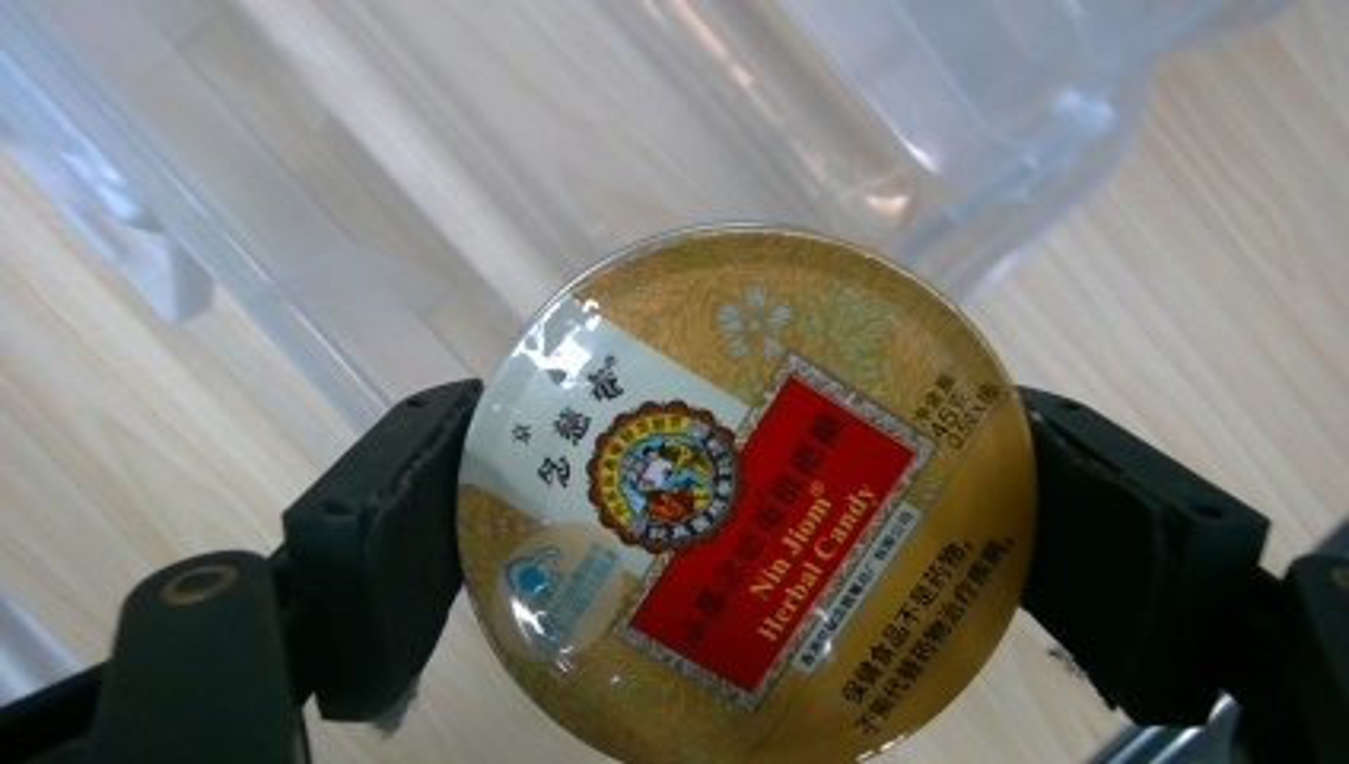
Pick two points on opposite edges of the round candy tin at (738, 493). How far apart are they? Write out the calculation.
Physical size ≈ 5.9 cm
Edges: (463, 489), (1032, 499)
Apparent size = √((1032 - 463)² + (499 - 489)²) = 569 px
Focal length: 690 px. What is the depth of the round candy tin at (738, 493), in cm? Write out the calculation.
Distance from the camera = focal length · physical size / apparent size = 690 · 5.9 / 569 = 7.2 cm
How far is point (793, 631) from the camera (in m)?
0.07
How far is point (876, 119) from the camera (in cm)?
25.2
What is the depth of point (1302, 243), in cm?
26.6
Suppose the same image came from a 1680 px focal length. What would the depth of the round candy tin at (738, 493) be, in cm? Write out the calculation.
Distance from the camera = focal length · physical size / apparent size = 1680 · 5.9 / 569 = 17.4 cm
